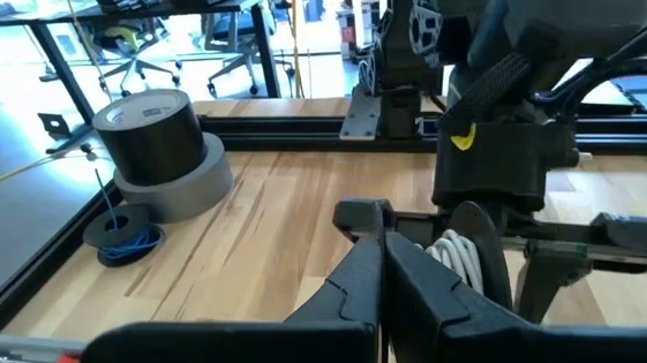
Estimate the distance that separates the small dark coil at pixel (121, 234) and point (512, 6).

41.0 cm

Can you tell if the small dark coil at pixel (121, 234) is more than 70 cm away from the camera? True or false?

False

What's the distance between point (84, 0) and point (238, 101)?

177.9 cm

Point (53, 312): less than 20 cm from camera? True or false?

False

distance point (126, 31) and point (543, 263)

346.1 cm

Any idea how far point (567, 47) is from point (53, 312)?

46.6 cm

